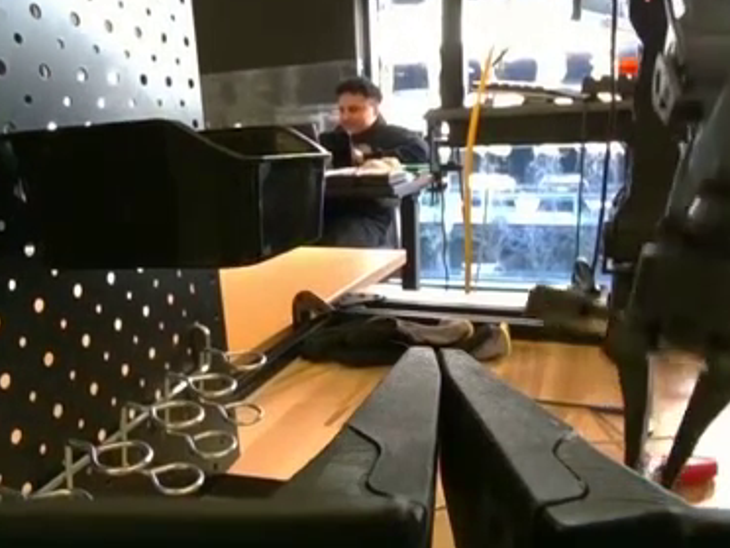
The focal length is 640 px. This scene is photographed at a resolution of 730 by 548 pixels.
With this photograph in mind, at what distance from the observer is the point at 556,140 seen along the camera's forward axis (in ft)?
3.593

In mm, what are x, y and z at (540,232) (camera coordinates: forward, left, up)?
(3465, -953, 225)

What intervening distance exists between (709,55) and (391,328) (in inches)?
16.90

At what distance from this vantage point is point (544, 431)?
0.073 meters

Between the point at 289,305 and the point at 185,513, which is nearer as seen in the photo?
the point at 185,513

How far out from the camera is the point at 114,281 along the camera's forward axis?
0.336m

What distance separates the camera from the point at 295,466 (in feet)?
1.659

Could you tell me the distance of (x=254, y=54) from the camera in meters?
3.615

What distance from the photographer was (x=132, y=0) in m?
0.343

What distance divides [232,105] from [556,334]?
10.758 feet

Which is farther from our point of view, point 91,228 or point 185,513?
point 91,228

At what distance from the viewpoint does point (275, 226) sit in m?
0.242

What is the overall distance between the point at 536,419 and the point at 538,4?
3400mm

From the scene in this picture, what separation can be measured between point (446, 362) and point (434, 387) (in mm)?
10

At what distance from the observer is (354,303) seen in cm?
88.9

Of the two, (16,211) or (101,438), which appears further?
(101,438)

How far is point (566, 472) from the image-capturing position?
0.064 metres

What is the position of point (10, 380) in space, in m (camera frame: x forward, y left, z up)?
(0.269, 0.151, -0.045)

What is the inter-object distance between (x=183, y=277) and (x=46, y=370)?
0.408 feet

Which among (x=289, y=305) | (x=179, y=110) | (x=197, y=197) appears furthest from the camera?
(x=289, y=305)

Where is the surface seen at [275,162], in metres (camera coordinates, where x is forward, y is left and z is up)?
(0.235, 0.033, 0.041)

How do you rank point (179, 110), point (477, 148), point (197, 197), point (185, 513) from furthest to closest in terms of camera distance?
point (477, 148) → point (179, 110) → point (197, 197) → point (185, 513)

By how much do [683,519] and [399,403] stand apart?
4.8 centimetres
